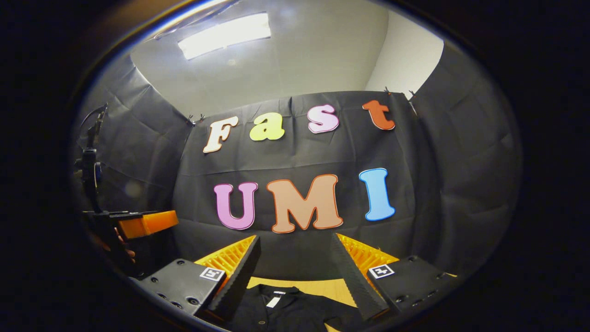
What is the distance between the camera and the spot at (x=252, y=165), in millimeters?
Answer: Its depth is about 848mm.
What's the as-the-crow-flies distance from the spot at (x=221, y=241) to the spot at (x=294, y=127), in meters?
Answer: Close to 0.906m.
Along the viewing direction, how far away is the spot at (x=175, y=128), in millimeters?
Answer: 899mm from the camera.
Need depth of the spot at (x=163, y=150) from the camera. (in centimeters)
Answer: 79.5cm or so.
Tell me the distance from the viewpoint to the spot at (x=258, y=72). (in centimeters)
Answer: That's 156.7cm.
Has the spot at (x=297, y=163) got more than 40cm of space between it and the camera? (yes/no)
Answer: yes
